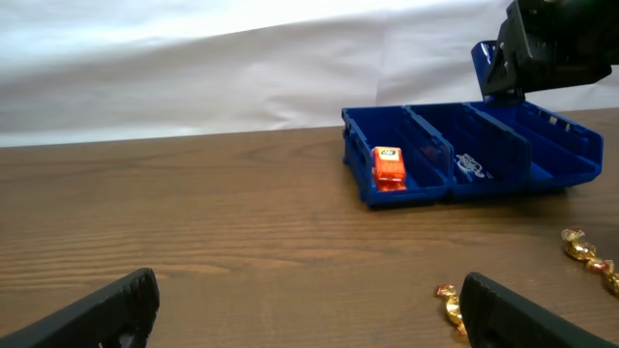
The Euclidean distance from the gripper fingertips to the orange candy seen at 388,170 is 329 millimetres.
